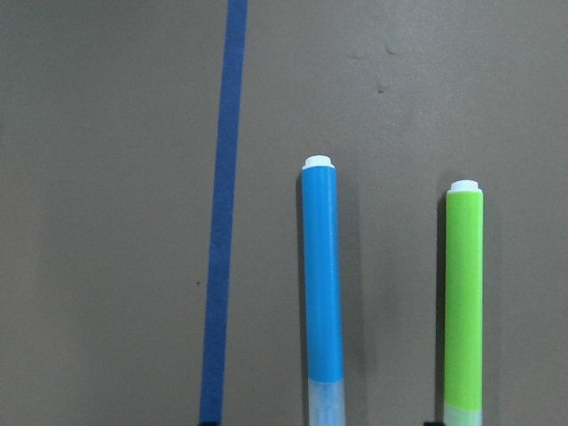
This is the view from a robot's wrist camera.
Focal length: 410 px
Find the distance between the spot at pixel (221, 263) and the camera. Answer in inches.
7.6 in
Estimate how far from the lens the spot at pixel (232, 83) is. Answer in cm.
20.5 cm
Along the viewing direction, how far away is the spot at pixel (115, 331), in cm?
18.8 cm
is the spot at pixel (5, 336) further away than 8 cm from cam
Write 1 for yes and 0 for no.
1
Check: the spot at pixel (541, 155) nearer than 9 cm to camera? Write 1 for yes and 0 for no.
0
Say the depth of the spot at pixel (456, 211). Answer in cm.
18.3 cm
